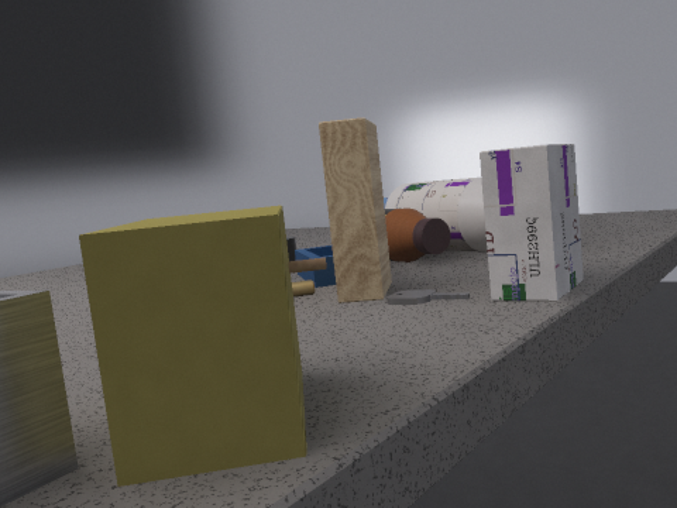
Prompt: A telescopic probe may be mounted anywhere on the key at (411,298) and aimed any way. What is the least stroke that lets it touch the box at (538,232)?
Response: About 0.6 in

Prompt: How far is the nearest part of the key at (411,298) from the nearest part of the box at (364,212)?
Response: About 0.3 in

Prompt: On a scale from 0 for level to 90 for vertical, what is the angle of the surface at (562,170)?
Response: About 90°

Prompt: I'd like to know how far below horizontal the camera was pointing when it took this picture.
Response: About 6°

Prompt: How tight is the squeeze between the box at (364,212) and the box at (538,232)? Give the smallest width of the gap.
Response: About 2.9 in

